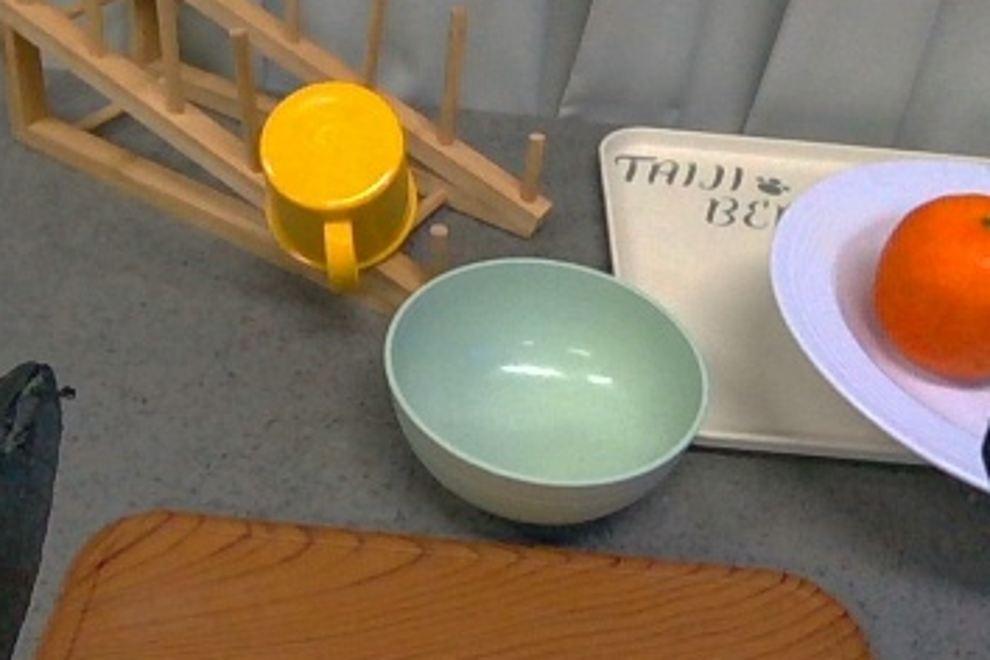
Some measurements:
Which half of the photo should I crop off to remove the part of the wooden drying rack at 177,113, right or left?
Left
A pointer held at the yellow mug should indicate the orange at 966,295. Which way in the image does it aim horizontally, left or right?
Right
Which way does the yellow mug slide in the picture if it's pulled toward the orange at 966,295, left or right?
Right
